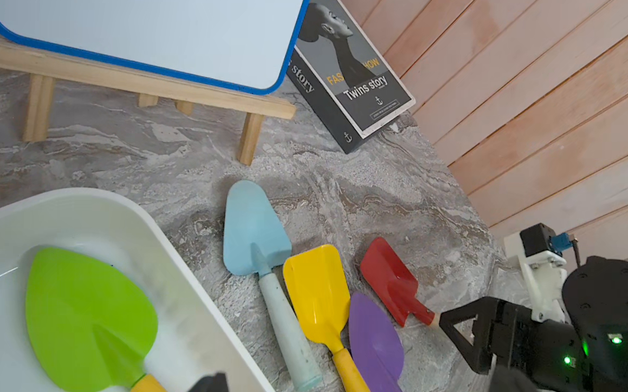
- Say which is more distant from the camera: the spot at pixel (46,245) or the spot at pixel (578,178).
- That would be the spot at pixel (578,178).
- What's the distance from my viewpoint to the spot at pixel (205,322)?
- Roughly 289 millimetres.
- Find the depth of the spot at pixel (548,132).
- 553 millimetres or so.
